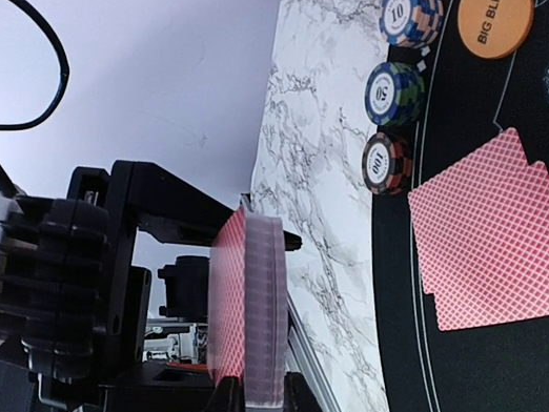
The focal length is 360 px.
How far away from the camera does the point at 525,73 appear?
0.13 meters

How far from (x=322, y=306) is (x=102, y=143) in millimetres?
465

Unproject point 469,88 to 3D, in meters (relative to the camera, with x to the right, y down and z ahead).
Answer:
(0.102, -0.061, 0.164)

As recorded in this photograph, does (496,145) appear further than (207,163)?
No

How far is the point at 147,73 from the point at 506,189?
53.3cm

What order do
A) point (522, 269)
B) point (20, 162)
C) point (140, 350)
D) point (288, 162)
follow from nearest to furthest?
point (522, 269)
point (140, 350)
point (288, 162)
point (20, 162)

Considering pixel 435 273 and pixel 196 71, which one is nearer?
pixel 435 273

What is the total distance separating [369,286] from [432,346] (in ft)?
0.26

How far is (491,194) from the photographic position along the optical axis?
0.15 metres

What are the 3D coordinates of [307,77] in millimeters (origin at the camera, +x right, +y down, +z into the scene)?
(37, -141, 380)

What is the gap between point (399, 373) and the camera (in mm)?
213

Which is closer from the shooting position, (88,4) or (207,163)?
(88,4)

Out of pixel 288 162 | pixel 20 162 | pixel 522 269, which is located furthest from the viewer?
pixel 20 162

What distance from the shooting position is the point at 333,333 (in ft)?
1.02

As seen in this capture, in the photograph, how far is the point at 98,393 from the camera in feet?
0.39

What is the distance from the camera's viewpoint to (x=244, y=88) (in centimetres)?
57.9

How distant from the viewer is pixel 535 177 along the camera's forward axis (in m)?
0.13

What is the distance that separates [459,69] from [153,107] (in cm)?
50.2

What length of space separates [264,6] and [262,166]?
10.01 inches

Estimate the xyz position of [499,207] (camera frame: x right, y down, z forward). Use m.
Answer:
(0.105, 0.001, 0.147)

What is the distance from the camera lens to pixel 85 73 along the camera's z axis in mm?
500

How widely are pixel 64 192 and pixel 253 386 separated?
64.1 cm

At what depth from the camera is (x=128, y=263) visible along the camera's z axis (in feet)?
0.48
